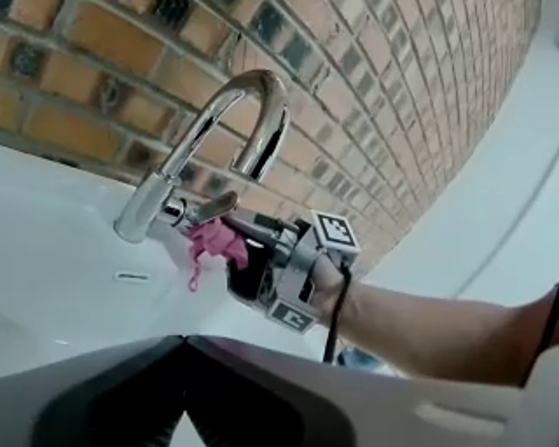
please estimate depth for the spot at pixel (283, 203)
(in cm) 59cm
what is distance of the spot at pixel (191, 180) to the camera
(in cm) 40cm
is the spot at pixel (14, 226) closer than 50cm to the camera yep
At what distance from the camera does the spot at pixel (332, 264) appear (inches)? 14in
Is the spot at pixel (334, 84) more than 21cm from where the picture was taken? yep
